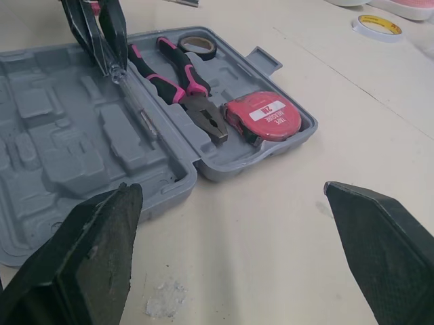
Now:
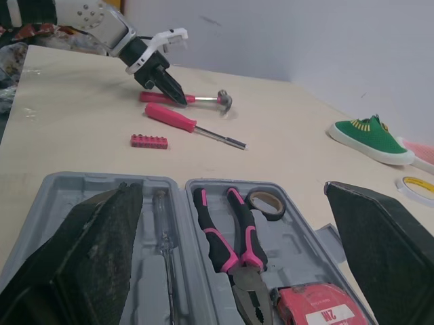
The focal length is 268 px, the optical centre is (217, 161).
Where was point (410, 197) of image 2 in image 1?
[363, 33]
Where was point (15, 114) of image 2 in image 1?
out of view
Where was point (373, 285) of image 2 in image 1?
on the gripper
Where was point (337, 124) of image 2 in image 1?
out of view
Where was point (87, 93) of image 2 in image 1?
out of view
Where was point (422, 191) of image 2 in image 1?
[375, 26]
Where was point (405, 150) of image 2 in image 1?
out of view
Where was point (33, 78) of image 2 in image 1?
out of view
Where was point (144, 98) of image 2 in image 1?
out of view
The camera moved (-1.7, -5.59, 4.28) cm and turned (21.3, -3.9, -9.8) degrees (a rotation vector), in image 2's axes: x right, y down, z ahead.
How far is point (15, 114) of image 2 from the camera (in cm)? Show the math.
In image 1: out of view, so can't triangulate
Estimated depth ≈ 35.2 cm
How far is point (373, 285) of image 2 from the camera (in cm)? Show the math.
In image 1: it moves with the camera, so can't triangulate
Estimated depth ≈ 7.1 cm
